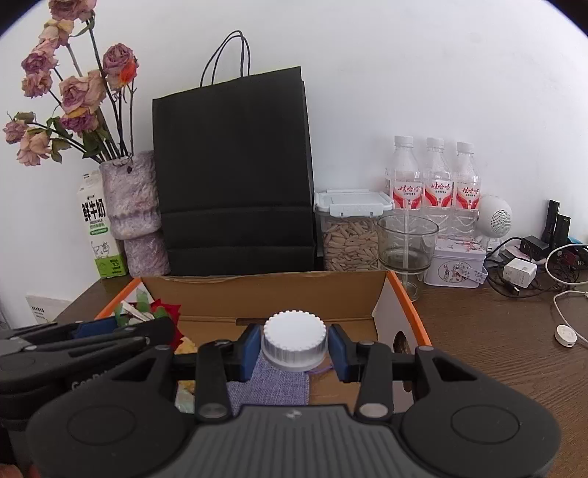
- Figure out whether the small tin seen at [458, 265] or the dark wooden table seen at [496, 342] is nearer the camera.
A. the dark wooden table B. the small tin
- A.
- Checking: how far is the purple woven cloth seen at [268, 386] from the spot at [429, 141]?
A. 0.448 metres B. 0.980 metres
- A.
- Estimate the camera's range to the purple woven cloth seen at [268, 386].
A. 0.160 metres B. 0.553 metres C. 0.242 metres D. 0.365 metres
- C.
- the camera and the spot at [213, 360] more than 0.04 metres apart?
A. Yes B. No
- A.
- Report the point-to-point distance between the dark wooden table seen at [496, 342] and the small tin seen at [458, 265].
A. 0.145 metres B. 0.272 metres
- A.
- Say how far the white ribbed cap seen at [294, 340] is from the spot at [338, 97].
A. 0.273 metres B. 0.436 metres
- B.
- How far would I have to move to get from the spot at [290, 84] to the spot at [298, 110] in a straight line?
A. 0.137 metres B. 0.040 metres C. 0.074 metres
- B.
- how far away is the white ribbed cap seen at [294, 340] from the camera in this shot
A. 0.072 metres B. 0.129 metres C. 0.023 metres D. 0.041 metres
- B.
